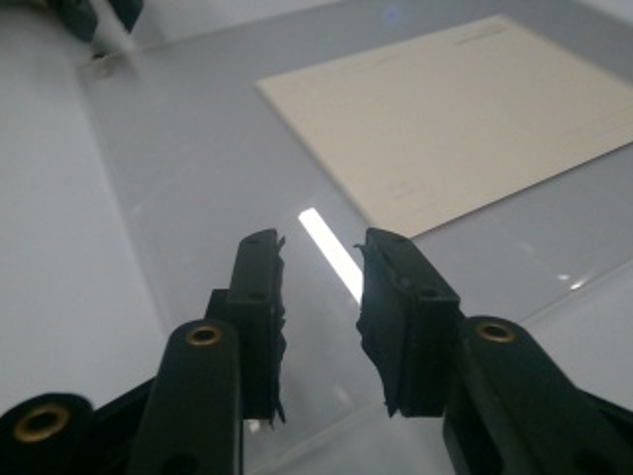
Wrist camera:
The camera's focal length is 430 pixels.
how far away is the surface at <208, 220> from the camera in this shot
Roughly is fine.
18 centimeters
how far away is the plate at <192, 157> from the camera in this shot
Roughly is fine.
21 centimeters
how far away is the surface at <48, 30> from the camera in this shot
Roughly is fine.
28 centimeters
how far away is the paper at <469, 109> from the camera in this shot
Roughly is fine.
24 centimeters
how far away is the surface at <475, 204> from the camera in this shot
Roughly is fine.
19 centimeters
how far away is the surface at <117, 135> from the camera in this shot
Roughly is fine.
21 centimeters
